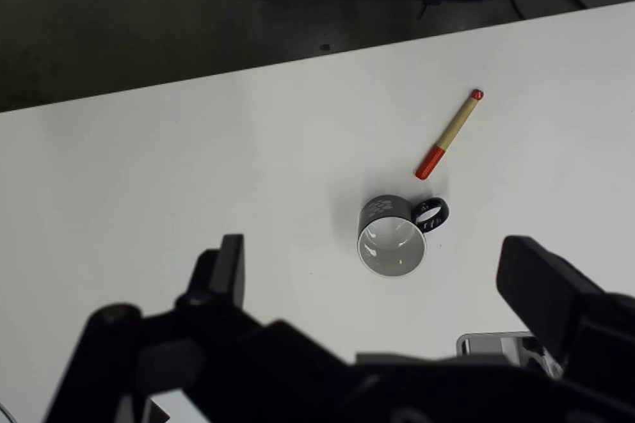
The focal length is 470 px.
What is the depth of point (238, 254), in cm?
14.2
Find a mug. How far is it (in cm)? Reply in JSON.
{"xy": [392, 230], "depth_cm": 66.8}
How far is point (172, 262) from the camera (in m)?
0.786
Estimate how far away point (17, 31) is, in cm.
161.0
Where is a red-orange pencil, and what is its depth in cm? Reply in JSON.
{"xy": [434, 155], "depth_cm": 64.5}
